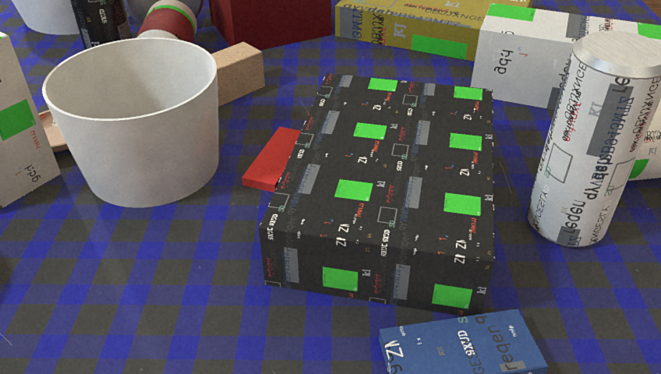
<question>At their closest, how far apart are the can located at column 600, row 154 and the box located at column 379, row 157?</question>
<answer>3.0 centimeters</answer>
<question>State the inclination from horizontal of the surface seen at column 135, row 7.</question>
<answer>90°</answer>
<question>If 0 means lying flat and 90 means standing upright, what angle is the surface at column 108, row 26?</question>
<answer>90°</answer>
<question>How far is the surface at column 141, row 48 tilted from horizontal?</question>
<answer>86°</answer>
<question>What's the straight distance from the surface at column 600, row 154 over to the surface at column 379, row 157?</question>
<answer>13.3 centimeters</answer>
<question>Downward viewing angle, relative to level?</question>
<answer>40°</answer>
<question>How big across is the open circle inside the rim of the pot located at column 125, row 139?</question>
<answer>11.4 centimeters</answer>
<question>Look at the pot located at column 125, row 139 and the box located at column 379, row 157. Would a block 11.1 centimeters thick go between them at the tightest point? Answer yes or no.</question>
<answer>no</answer>
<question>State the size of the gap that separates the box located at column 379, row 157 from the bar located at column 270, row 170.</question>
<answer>0.9 centimeters</answer>
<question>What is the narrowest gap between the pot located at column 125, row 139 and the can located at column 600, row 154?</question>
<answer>22.6 centimeters</answer>
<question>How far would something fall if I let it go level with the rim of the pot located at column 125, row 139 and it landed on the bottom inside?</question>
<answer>7.5 centimeters</answer>
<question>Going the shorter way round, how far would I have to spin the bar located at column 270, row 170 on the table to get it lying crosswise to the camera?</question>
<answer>71°</answer>
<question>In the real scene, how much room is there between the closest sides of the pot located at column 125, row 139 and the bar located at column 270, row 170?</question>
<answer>2.6 centimeters</answer>
